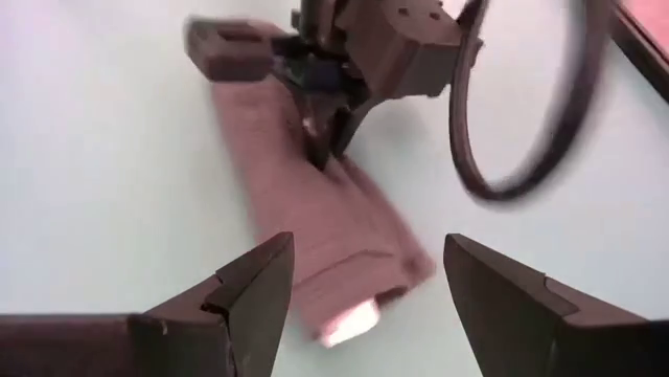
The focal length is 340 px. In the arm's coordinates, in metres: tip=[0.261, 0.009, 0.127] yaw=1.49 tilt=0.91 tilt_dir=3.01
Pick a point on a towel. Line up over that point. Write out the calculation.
Towel: pixel (313, 230)
Going straight down, the gripper lands at: (342, 315)
Offset right in the image ≈ -0.019 m
Offset up in the image ≈ 0.054 m
Image right, in the arm's axes = (cos(yaw), sin(yaw)) = (cos(1.49), sin(1.49)) = (0.081, 0.997)
Image up, in the arm's axes = (-sin(yaw), cos(yaw)) = (-0.997, 0.081)
Move = offset right · image right + offset up · image up = -0.019 · (0.081, 0.997) + 0.054 · (-0.997, 0.081) = (-0.055, -0.015) m
Goal = tip + move = (0.261, 0.009) + (-0.055, -0.015) = (0.206, -0.006) m
Length of the move = √((-0.055)² + (-0.015)²) = 0.057 m
Lined up to begin with (within 0.02 m)? 0.057 ≥ 0.02, so no
